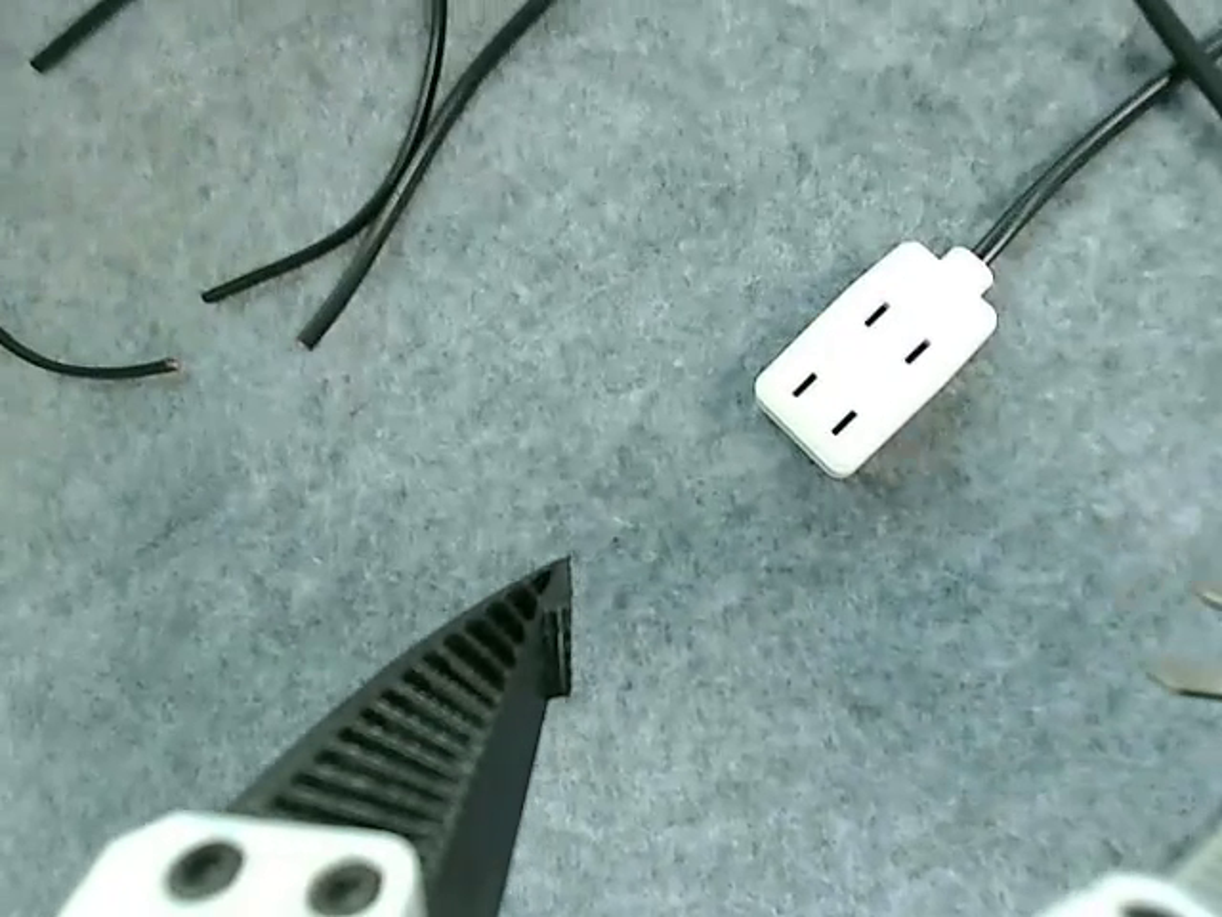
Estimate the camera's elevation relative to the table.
21.3 centimeters

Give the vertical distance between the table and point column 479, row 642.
10.7 centimeters

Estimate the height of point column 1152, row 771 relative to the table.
0.0 centimeters

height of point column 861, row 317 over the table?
1.9 centimeters

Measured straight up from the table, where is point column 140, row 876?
15.4 centimeters

